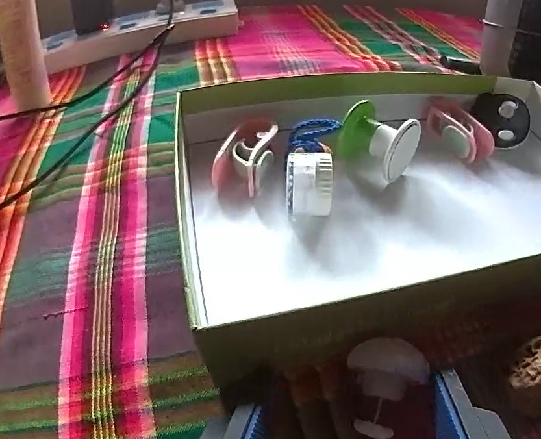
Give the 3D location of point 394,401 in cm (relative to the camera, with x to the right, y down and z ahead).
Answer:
(3.8, 5.7, 11.2)

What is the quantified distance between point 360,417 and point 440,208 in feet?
0.369

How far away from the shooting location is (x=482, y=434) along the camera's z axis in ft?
0.229

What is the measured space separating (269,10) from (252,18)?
0.047 metres

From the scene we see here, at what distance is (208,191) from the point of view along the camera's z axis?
0.636 feet

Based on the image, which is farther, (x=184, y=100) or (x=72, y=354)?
(x=184, y=100)

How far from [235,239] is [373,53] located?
0.263 metres

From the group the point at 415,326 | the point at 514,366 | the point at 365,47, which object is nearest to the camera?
the point at 514,366

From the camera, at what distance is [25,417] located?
117mm

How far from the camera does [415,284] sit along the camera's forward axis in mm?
107

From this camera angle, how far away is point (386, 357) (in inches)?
4.30

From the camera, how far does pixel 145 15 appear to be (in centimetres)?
38.5

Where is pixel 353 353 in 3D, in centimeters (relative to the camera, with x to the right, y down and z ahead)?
(2.5, 4.1, 11.5)

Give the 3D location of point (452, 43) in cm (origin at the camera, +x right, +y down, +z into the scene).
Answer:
(19.4, -20.8, 39.2)

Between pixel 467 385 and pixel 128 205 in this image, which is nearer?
pixel 467 385

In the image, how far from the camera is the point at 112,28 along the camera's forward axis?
1.200 feet

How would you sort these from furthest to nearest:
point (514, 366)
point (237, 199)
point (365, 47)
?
point (365, 47) > point (237, 199) > point (514, 366)

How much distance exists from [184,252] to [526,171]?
0.204m

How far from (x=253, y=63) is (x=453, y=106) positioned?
0.165 m

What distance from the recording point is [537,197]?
0.623 feet

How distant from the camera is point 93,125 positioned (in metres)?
0.242

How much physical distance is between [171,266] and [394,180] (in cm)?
11.5

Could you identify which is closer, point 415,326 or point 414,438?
point 414,438
